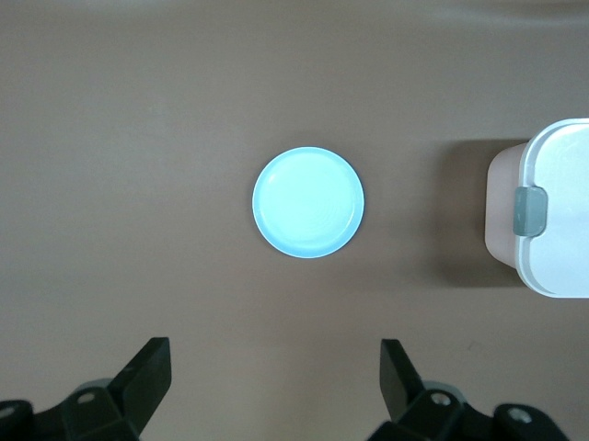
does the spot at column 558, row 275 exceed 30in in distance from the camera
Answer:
no
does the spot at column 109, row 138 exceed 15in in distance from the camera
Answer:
yes
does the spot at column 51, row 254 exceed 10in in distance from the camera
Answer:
yes
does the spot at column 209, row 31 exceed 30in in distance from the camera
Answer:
no
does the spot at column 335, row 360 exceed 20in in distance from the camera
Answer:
yes
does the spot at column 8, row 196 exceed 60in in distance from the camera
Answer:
no
